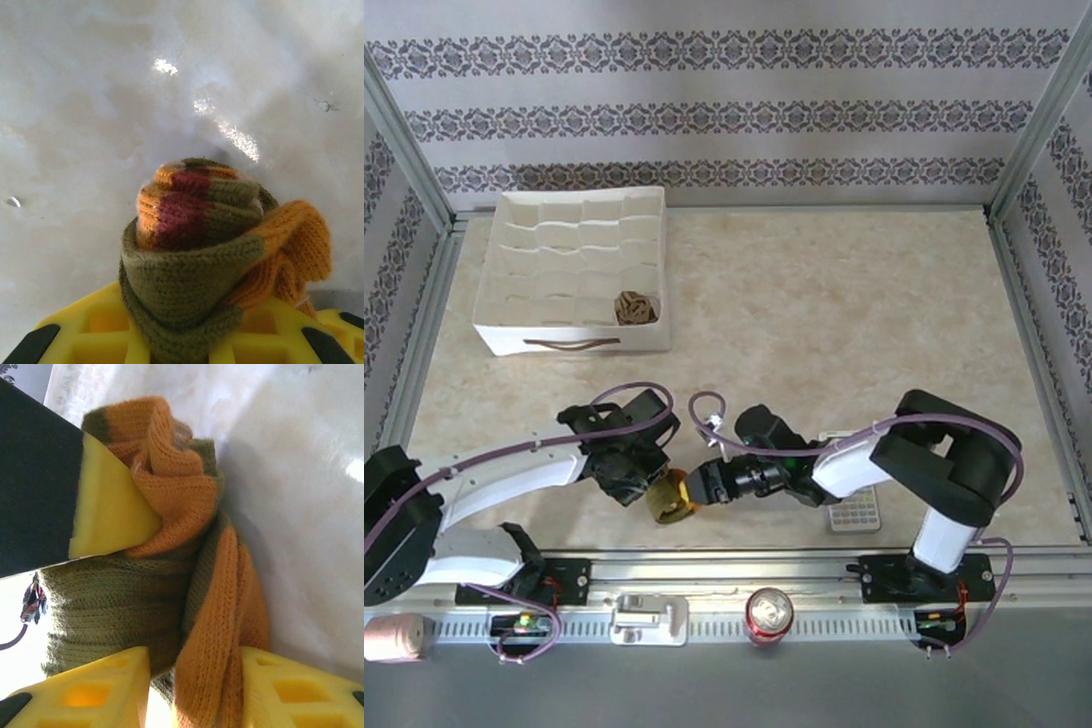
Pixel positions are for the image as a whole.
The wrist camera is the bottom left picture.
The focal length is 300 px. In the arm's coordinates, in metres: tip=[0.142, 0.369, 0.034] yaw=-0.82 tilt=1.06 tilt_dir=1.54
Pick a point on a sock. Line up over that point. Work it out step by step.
Sock: at (122, 607)
Where the gripper would land: (192, 662)
Offset right in the image: about -0.010 m
Offset up in the image: about 0.017 m
Image right, in the arm's axes = (cos(yaw), sin(yaw)) = (cos(-0.82), sin(-0.82)) = (0.682, -0.731)
Image up, in the arm's axes = (-sin(yaw), cos(yaw)) = (0.731, 0.682)
Move = offset right * image right + offset up * image up = -0.010 * (0.682, -0.731) + 0.017 * (0.731, 0.682) = (0.006, 0.019) m
Goal = tip + move = (0.142, 0.369) + (0.006, 0.019) = (0.148, 0.388) m
Distance to move = sqrt(0.006^2 + 0.019^2) = 0.01992 m
Lined up before moving (within 0.02 m)? 0.01992 < 0.02, so yes
